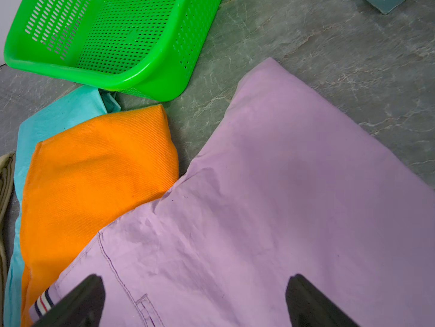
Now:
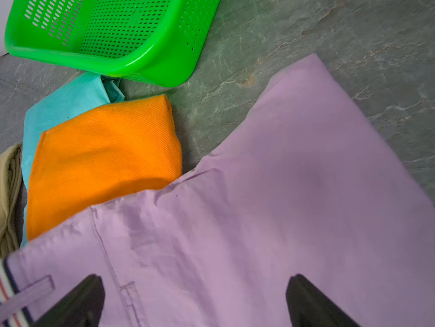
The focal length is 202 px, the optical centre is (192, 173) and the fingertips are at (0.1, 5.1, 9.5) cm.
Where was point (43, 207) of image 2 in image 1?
[37, 216]
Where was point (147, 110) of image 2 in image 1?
[144, 118]
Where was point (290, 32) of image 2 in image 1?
[274, 55]
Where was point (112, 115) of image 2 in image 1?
[109, 125]
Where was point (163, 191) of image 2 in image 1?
[160, 199]
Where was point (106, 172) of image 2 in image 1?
[104, 178]
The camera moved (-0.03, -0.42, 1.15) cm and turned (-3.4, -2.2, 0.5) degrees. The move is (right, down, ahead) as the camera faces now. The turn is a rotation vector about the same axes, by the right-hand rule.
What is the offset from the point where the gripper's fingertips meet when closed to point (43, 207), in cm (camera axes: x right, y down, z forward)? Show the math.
Same point in image 1: (37, 216)
Lens distortion: small
With the camera's turn undone = (37, 216) rotated by (3.4, 2.2, -0.5) degrees = (51, 204)
Shift in x = 51 − 43 = 8 px, too small to triangulate
Depth ≈ 26.9 cm
Right of the camera ≈ -19.8 cm
Down from the camera ≈ 4.3 cm
Offset = (right, down, depth) − fingertips = (-19.8, 4.3, 26.9) − (0.1, 5.1, 9.5) = (-19.9, -0.8, 17.4) cm
Between the fingers? no
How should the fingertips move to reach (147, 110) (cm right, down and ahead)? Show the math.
Same point in image 1: (144, 118)
Lens distortion: small
With the camera's turn undone = (144, 118) rotated by (3.4, 2.2, -0.5) degrees = (151, 106)
Shift in x = 151 − 147 = 4 px, too small to triangulate
Depth ≈ 24.5 cm
Right of the camera ≈ -5.4 cm
Down from the camera ≈ -7.1 cm
Offset = (right, down, depth) − fingertips = (-5.4, -7.1, 24.5) − (0.1, 5.1, 9.5) = (-5.5, -12.2, 15.0) cm
Between the fingers? no
